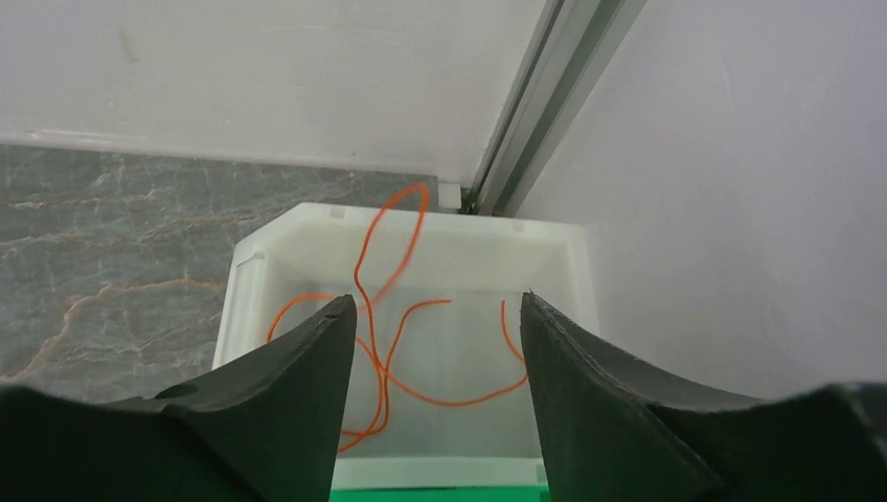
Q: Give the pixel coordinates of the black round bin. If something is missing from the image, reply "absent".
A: absent
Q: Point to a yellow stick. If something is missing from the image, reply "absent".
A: absent
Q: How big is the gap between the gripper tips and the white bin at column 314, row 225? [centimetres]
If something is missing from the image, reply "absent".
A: about 9.2 cm
